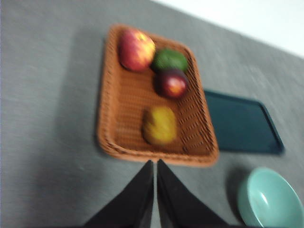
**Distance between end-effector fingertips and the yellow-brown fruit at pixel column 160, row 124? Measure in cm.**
22.0

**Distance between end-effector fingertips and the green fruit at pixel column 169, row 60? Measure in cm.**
35.1

